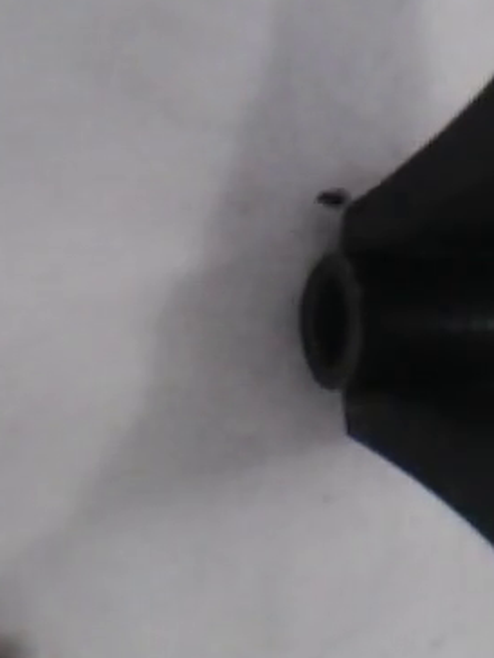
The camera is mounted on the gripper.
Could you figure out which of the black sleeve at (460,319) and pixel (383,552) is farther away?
Pixel (383,552)
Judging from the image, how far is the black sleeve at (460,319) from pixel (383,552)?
1.8 inches
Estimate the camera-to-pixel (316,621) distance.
5.3 inches
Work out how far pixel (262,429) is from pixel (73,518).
1.2 inches
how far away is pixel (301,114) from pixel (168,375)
1.7 inches
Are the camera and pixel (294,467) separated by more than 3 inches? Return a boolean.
True
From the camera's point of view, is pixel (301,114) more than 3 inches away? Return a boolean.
True
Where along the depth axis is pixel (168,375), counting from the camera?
4.9 inches
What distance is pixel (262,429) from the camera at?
5.1 inches
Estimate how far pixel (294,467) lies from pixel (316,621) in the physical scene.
0.9 inches
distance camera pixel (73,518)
4.8 inches
